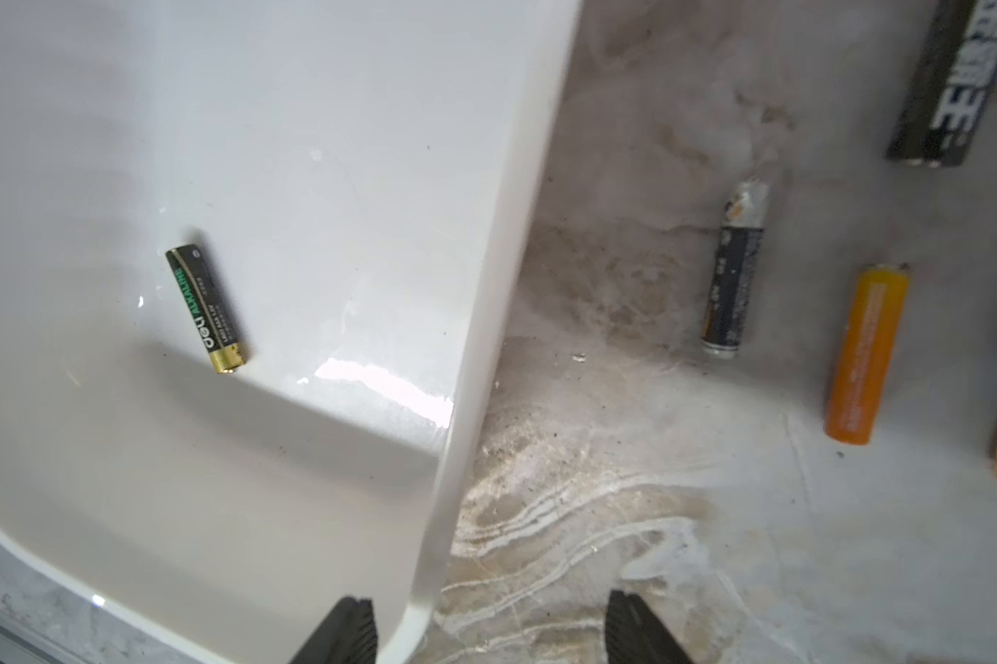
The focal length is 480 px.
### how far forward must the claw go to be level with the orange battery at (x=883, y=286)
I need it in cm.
4.7 cm

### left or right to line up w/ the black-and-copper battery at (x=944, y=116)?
Right

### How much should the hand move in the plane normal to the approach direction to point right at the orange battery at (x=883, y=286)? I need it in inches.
Right: 3.6 in and up: 1.9 in

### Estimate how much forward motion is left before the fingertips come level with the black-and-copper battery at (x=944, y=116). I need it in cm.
4.9 cm

